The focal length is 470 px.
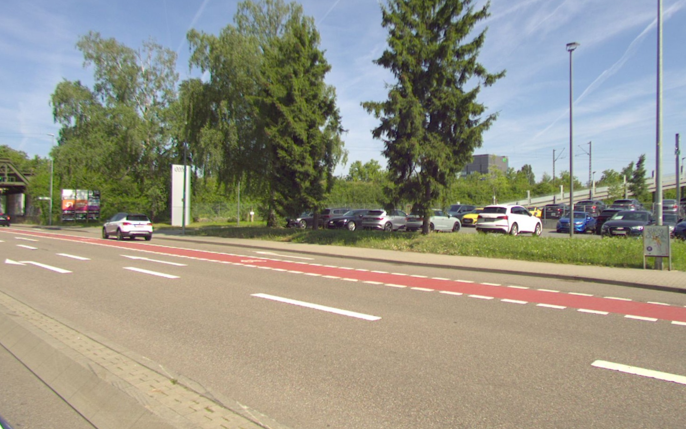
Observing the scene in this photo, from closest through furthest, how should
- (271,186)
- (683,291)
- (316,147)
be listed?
(683,291)
(316,147)
(271,186)

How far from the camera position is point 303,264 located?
15954 mm

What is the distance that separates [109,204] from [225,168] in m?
38.0

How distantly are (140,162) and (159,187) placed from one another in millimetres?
3258

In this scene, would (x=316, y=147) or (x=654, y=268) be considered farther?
(x=316, y=147)

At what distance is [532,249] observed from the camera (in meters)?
16.4

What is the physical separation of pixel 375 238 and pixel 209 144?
40.8ft

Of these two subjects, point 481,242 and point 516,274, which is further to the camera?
point 481,242

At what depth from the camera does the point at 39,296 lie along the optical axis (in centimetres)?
849

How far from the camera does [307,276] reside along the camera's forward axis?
12281 mm

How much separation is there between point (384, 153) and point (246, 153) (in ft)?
35.9

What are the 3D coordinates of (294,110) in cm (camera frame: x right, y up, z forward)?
(-254, 538, 2490)

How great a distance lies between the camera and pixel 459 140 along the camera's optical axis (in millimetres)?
21125

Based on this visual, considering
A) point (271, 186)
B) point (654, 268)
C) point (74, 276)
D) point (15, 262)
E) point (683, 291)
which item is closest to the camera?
point (683, 291)

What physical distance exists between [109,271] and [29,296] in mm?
4185

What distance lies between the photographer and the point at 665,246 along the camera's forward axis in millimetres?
12759

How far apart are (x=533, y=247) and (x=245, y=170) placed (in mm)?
18009

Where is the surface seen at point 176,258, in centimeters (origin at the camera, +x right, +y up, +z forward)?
(-587, -151, 1703)

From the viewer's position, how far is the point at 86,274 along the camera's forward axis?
38.9 feet

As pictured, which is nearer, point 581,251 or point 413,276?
point 413,276

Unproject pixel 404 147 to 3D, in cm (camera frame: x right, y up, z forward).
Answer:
(267, 280, 1980)

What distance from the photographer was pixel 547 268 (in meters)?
13.7

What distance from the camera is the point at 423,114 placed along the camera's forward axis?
20503 millimetres
